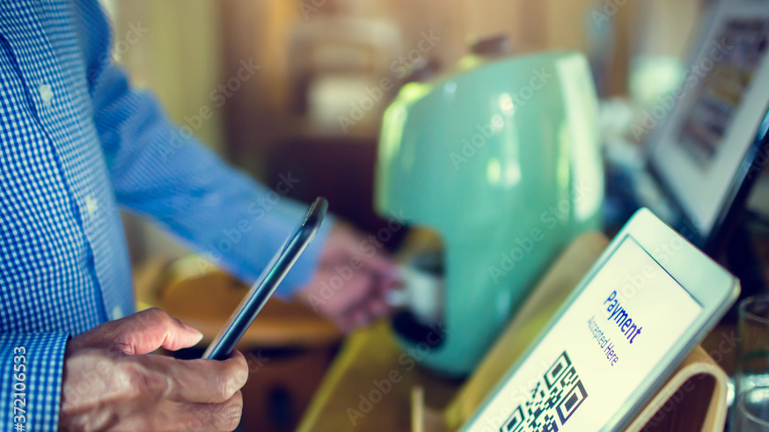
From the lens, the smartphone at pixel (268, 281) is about 504 mm away.
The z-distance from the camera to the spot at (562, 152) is 725 mm.
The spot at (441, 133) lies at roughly 725 mm from the camera.
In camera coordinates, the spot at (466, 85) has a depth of 711 mm.
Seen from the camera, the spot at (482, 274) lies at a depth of 745 mm.
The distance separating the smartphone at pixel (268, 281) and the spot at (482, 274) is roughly 281 mm.
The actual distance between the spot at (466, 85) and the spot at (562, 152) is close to 103 mm.
